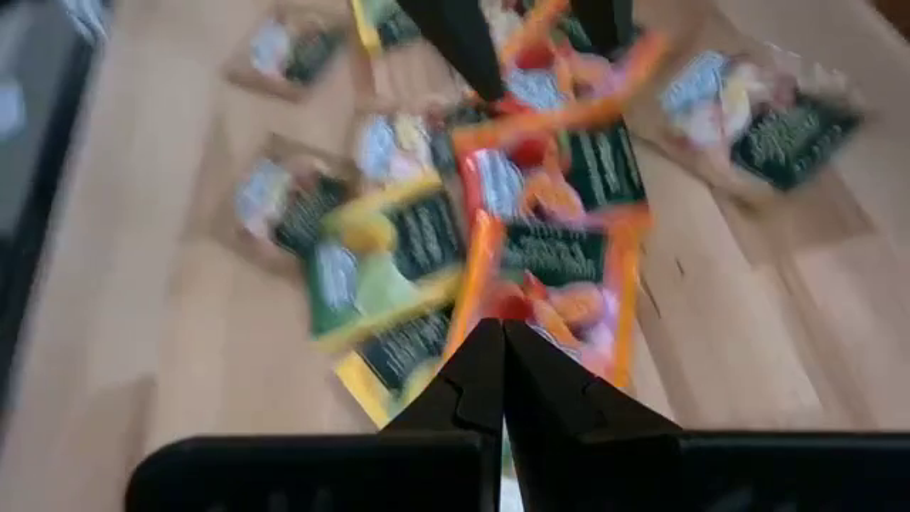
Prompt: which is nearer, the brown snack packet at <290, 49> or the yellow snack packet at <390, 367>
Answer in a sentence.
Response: Depth-wise, of the brown snack packet at <290, 49> and the yellow snack packet at <390, 367>, the nearer is the yellow snack packet.

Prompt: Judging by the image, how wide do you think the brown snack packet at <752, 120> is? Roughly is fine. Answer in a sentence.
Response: Width-wise, the brown snack packet at <752, 120> comes in at 77 mm.

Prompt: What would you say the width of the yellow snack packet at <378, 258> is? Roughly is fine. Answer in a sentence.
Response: The yellow snack packet at <378, 258> is roughly 75 mm across.

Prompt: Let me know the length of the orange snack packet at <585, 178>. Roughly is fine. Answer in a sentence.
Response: The actual length of the orange snack packet at <585, 178> is close to 75 mm.

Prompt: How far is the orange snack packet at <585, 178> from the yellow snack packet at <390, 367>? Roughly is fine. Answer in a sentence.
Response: Between the orange snack packet at <585, 178> and the yellow snack packet at <390, 367>, the distance is 113 mm.

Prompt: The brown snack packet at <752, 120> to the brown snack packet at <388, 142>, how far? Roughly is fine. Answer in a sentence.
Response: A straight line from the brown snack packet at <752, 120> to the brown snack packet at <388, 142> would be 163 mm long.

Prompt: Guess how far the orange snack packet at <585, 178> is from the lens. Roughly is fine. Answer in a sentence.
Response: Looking through the camera, the orange snack packet at <585, 178> is about 195 mm away.

